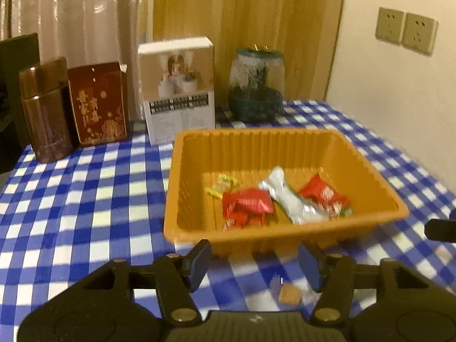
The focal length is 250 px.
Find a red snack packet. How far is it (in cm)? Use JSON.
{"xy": [245, 207], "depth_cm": 29.9}
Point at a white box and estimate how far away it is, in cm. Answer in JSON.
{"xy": [177, 95], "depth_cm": 40.4}
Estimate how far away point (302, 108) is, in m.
0.66
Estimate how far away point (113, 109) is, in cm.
39.2
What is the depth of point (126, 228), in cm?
27.9
